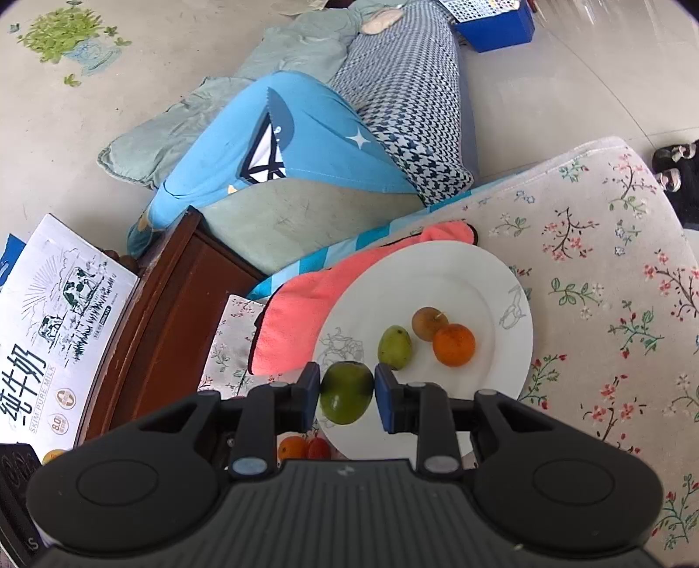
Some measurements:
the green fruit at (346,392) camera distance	5.1 inches
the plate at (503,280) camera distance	9.1 inches
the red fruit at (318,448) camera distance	10.4 inches
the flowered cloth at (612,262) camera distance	7.3 inches
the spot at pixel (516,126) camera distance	31.7 inches
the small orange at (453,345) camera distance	8.6 inches
